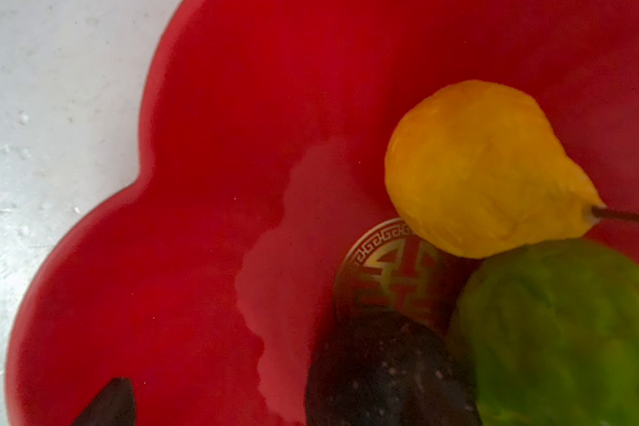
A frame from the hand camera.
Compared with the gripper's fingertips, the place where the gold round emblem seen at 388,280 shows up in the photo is higher.
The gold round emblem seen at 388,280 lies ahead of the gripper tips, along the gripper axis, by 7.0 centimeters.
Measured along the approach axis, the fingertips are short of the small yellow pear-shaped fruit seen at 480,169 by 4.1 centimeters.
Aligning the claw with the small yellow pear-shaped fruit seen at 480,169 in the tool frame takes 6.0 centimeters right and 3.3 centimeters up.
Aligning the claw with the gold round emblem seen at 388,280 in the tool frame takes 5.0 centimeters right and 3.0 centimeters down.
